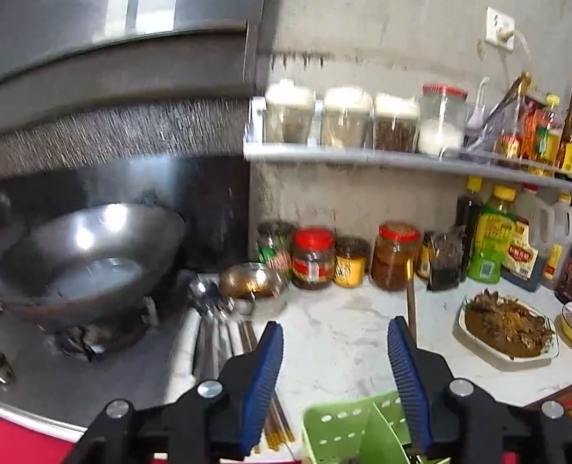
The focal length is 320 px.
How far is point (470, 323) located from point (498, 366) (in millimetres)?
97

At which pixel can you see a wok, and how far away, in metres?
(83,261), 0.533 metres

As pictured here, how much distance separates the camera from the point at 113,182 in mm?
595

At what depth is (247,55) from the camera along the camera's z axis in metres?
0.49

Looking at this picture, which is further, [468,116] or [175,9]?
[468,116]

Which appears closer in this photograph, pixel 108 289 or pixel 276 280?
pixel 108 289

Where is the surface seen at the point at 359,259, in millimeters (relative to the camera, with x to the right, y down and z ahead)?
(149, 56, 629)

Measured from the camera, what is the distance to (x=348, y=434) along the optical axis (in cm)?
24.7

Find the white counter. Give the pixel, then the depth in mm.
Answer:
[345, 344], 486 mm

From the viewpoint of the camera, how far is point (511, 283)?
0.65 metres

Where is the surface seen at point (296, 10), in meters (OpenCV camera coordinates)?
(0.003, -0.420, 0.493)

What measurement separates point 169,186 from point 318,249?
326 millimetres

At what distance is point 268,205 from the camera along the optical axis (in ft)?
2.10

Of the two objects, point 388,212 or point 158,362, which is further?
point 388,212

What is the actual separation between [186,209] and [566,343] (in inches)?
32.75

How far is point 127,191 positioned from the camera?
1.984ft

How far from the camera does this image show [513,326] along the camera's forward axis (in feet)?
1.47

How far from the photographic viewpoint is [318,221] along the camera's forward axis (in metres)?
0.66

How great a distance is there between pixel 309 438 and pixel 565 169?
75.4cm

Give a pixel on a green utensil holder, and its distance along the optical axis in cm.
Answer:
[376,462], 22.9 cm
